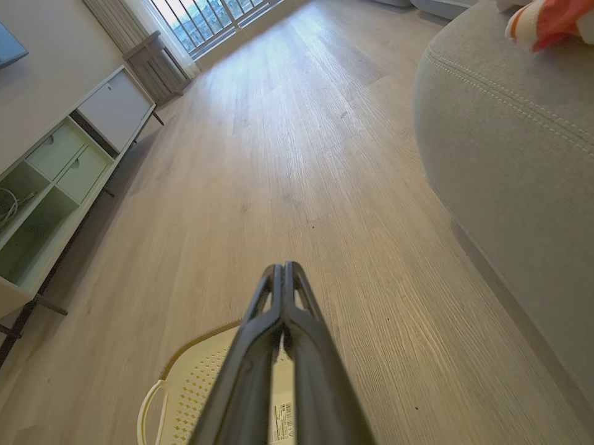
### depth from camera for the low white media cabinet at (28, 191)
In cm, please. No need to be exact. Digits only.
131

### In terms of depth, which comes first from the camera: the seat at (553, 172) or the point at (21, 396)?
seat at (553, 172)

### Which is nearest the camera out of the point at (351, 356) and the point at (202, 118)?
point at (351, 356)

